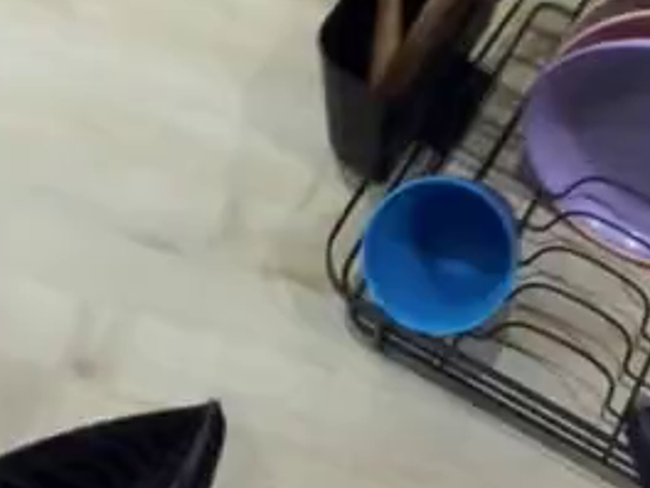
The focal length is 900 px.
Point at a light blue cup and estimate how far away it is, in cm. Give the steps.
Position in the image: (439, 252)
Edges: (440, 178), (440, 336)
Size in pixels = 336 - 178 = 158 px
Real size ≈ 8.0 cm
Distance = focal length * real size / size in pixels = 900 * 8.0 / 158 = 45.6 cm
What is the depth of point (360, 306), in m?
0.550
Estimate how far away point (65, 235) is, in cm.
53.8
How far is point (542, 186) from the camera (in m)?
0.563
